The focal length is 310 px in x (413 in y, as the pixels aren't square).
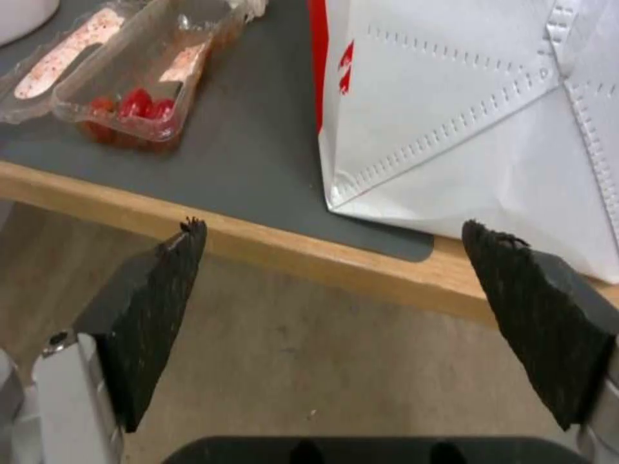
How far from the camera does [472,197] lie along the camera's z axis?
187 mm

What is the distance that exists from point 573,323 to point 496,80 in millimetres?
108

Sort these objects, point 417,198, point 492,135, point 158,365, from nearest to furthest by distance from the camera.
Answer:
point 158,365 < point 492,135 < point 417,198

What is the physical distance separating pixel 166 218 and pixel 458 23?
20.6cm

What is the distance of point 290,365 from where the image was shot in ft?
3.147

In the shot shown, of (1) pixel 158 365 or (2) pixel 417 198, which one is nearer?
(1) pixel 158 365

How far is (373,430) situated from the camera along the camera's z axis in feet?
2.882

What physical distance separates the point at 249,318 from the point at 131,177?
0.825 meters

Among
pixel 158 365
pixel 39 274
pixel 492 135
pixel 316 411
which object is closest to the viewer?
pixel 158 365

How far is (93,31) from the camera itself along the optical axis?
0.326 meters

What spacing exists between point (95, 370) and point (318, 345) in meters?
0.968

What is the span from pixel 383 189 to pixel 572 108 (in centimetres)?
9.9

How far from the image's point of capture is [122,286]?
8.0 centimetres

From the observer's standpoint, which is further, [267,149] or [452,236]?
[267,149]

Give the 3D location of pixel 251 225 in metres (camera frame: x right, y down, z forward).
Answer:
(-0.044, -0.003, 0.228)

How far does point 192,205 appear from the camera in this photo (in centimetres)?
23.5

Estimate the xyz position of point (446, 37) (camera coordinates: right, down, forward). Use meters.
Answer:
(0.065, -0.070, 0.151)

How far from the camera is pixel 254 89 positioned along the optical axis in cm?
31.8

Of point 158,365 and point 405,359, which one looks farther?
point 405,359

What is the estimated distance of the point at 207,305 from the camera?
41.18 inches

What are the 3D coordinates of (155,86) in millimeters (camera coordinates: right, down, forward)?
(-145, -100, 289)

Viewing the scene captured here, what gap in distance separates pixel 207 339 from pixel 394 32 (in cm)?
96.5

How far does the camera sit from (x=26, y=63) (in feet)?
1.031
